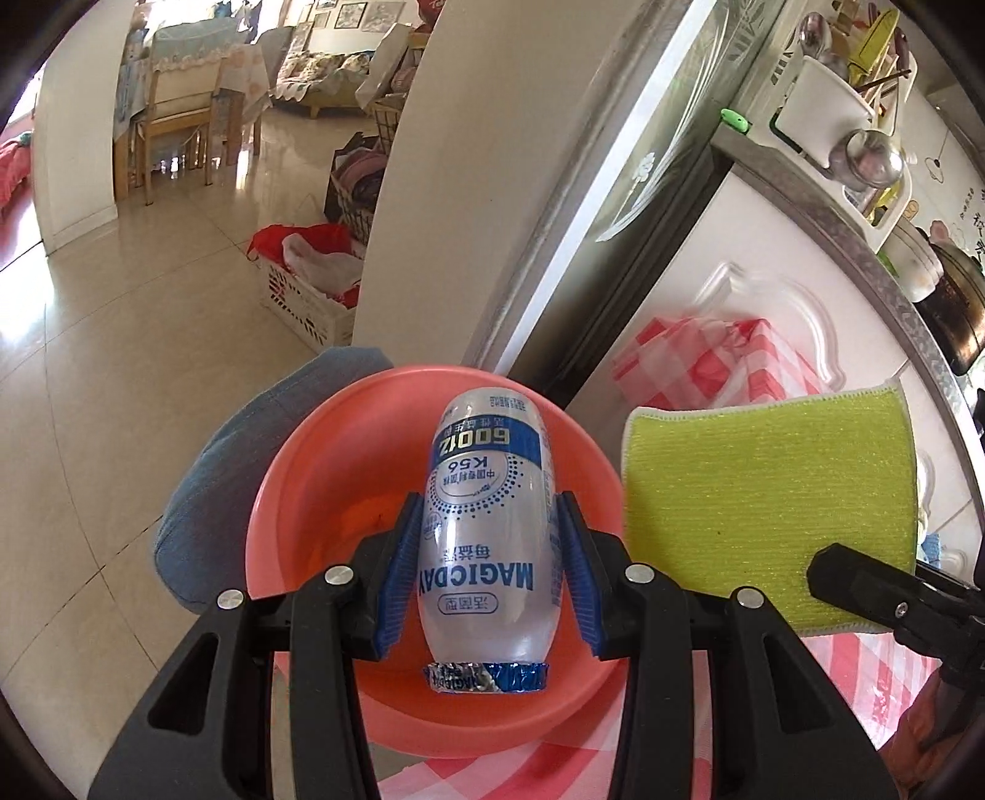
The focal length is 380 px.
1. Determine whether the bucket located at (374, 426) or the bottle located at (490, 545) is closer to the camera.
bottle
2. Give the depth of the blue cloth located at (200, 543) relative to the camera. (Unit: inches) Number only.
6.1
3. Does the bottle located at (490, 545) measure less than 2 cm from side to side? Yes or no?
no
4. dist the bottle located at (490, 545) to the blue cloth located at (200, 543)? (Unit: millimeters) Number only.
184
